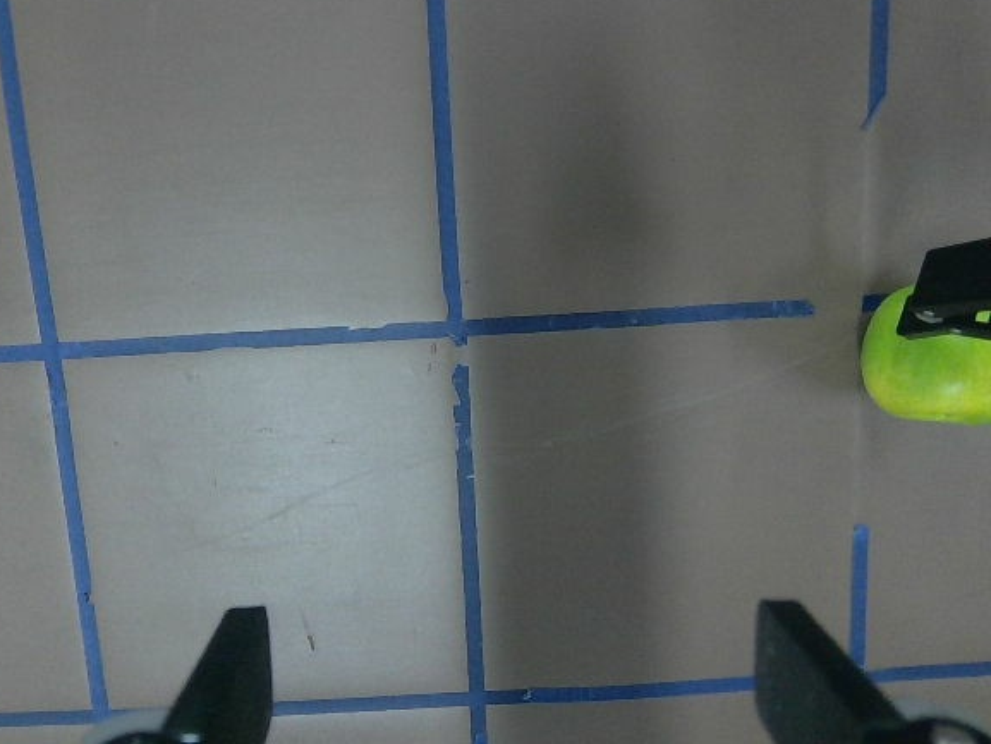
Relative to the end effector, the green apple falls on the right.
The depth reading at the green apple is 15.9 inches.
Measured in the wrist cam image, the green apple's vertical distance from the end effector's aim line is 0.3 inches up.
